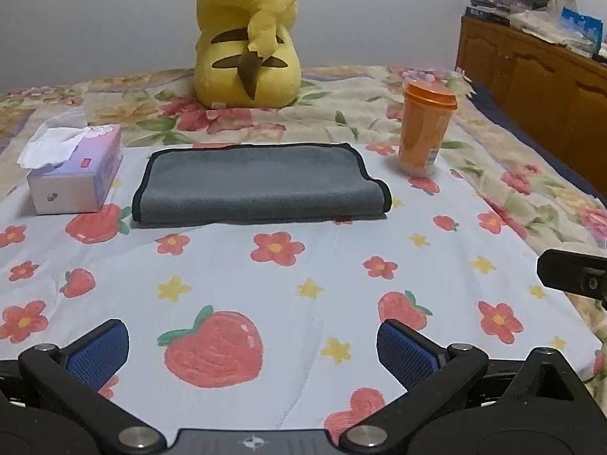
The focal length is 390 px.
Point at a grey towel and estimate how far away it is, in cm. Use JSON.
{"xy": [260, 184], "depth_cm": 47.0}
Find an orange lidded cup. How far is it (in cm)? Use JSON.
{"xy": [426, 129], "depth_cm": 49.6}
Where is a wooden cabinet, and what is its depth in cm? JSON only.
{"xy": [574, 93], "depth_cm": 100.7}
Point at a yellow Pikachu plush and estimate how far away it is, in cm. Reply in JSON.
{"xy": [250, 25], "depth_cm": 67.6}
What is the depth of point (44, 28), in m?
1.429
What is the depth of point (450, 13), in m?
1.591
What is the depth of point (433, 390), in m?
0.073
